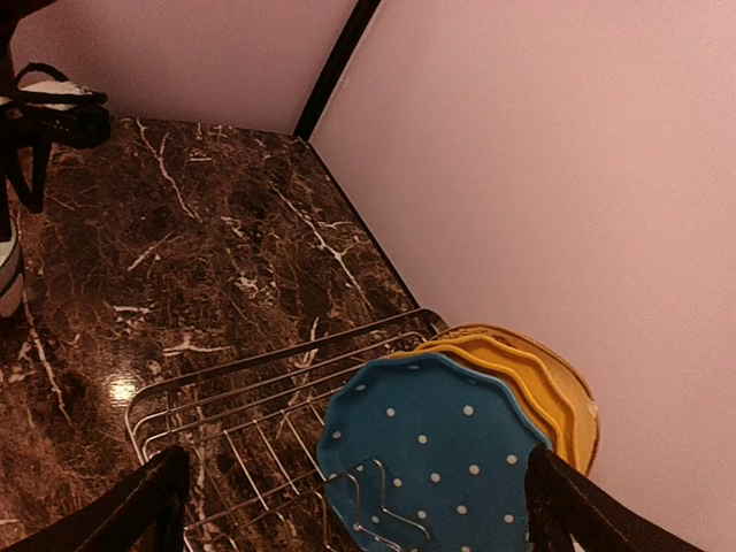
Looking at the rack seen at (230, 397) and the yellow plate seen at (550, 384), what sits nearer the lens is the yellow plate.
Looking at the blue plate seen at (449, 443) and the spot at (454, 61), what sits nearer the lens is the blue plate seen at (449, 443).
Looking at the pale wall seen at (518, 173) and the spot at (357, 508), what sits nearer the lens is the spot at (357, 508).
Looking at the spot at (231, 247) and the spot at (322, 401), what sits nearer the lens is the spot at (322, 401).
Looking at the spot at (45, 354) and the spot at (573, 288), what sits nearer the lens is the spot at (45, 354).
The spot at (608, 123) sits 37 centimeters from the camera.
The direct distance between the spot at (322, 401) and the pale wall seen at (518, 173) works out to 37 centimeters.
